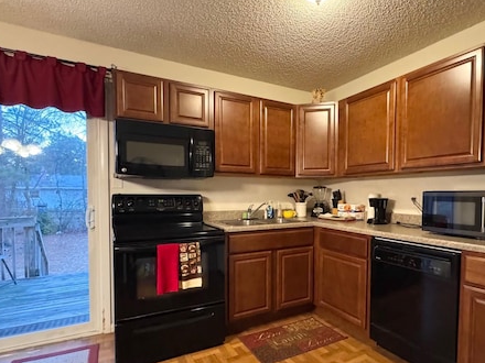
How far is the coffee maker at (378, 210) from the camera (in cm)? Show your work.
Opposite edges: (378, 197), (378, 224)
Actual span ≈ 24.6 cm
Apparent span = 224 - 197 = 27 px
Focal length ≈ 280 px
Depth = focal length * actual span / apparent span = 280 * 24.6 / 27 = 255.1 cm
